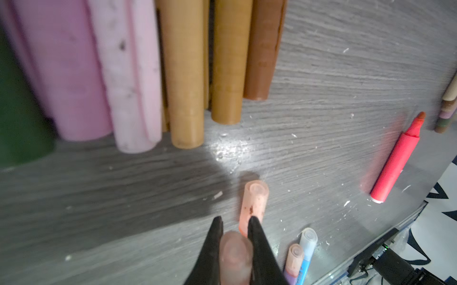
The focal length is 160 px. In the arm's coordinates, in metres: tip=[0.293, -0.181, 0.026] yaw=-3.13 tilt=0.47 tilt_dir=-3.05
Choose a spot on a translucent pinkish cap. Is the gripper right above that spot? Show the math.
Translucent pinkish cap: pixel (235, 254)
Going straight down, the gripper lands at: (224, 211)
Gap right in the image: about -0.009 m, after correcting for the viewing angle (in raw pixels, the point is right of the landing spot)
Gap up in the image: about 0.013 m, after correcting for the viewing angle (in raw pixels, the point is below the landing spot)
Image right, in the arm's axes = (cos(yaw), sin(yaw)) = (cos(-3.13), sin(-3.13)) = (-1.000, -0.012)
Image up, in the arm's axes = (-sin(yaw), cos(yaw)) = (0.012, -1.000)
Move = gap right * image right + gap up * image up = -0.009 * (-1.000, -0.012) + 0.013 * (0.012, -1.000) = (0.009, -0.013) m
New position = tip + move = (0.293, -0.181) + (0.009, -0.013) = (0.302, -0.194) m
Length of the move = sqrt(0.009^2 + (-0.013)^2) = 0.016 m
Lined up (within 0.02 m)? 0.016 < 0.02, so yes
